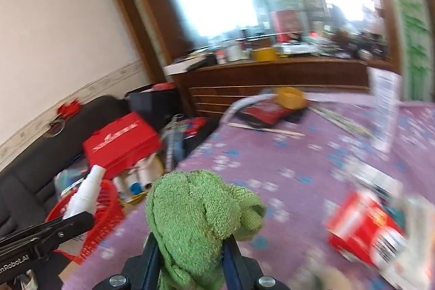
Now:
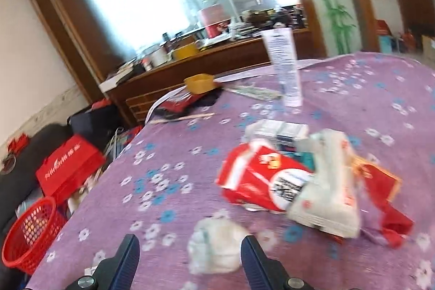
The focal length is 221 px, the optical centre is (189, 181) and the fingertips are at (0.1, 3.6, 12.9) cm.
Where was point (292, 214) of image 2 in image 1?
[385, 273]
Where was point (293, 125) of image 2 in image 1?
[388, 178]
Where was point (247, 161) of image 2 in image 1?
[358, 213]
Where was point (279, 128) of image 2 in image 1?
[378, 178]
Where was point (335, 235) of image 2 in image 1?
out of view
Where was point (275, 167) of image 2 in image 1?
[379, 224]
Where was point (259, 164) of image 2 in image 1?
[367, 218]
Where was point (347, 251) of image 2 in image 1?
out of view
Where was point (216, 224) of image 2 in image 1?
[323, 268]
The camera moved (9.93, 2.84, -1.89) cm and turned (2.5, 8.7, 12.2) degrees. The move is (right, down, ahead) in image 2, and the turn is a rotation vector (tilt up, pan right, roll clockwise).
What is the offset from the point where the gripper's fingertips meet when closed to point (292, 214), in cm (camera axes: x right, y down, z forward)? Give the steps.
Same point in image 1: (385, 273)
Lens distortion: too large to triangulate
Depth ≈ 19.5 cm
Right of the camera ≈ 9.9 cm
Down from the camera ≈ 3.1 cm
Offset = (right, down, depth) − fingertips = (9.9, 3.1, 19.5) − (0.1, 3.6, 12.9) = (9.8, -0.5, 6.6) cm
Would the fingertips close on that exact spot? no
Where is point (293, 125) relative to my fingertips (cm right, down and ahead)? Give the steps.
Same point in image 1: (388, 178)
Lens distortion: too large to triangulate
Depth ≈ 28.4 cm
Right of the camera ≈ 14.8 cm
Down from the camera ≈ -8.0 cm
Offset = (right, down, depth) − fingertips = (14.8, -8.0, 28.4) − (0.1, 3.6, 12.9) = (14.7, -11.6, 15.5) cm
Would the fingertips close on that exact spot? no
